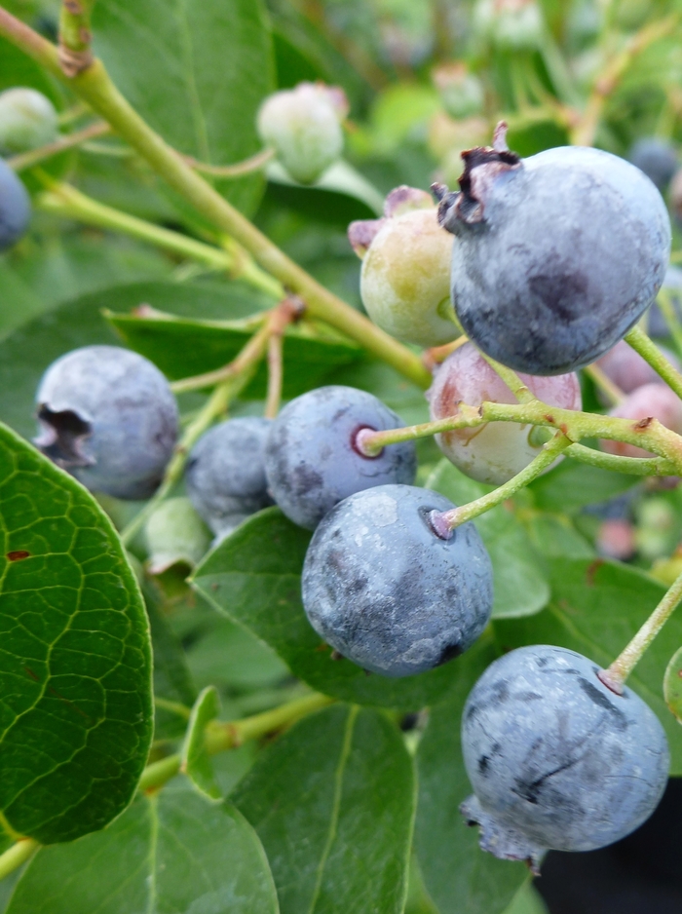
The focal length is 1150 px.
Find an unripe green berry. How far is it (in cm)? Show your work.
Pixel: (407, 269)
Edge pixels: (392, 191), (421, 345)
Span in pixels = √((421 − 392)² + (345 − 191)²) = 157 px
Physical span ≈ 1.2 cm
Depth = focal length × physical span / span in pixels = 1150 × 1.2 / 157 = 8.8 cm
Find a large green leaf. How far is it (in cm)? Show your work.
Pixel: (284, 623)
Edge pixels: (218, 547), (417, 708)
Span in pixels = √((417 − 218)² + (708 − 547)²) = 256 px
Physical span ≈ 2.2 cm
Depth = focal length × physical span / span in pixels = 1150 × 2.2 / 256 = 9.9 cm
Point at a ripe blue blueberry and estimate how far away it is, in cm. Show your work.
Pixel: (552, 253)
Edge pixels: (523, 370), (580, 148)
Span in pixels = √((580 − 523)² + (370 − 148)²) = 229 px
Physical span ≈ 1.5 cm
Depth = focal length × physical span / span in pixels = 1150 × 1.5 / 229 = 7.5 cm
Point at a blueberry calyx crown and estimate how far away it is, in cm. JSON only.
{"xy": [474, 182], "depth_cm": 7.4}
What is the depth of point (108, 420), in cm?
10.5
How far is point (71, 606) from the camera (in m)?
0.09
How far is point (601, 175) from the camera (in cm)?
7.3
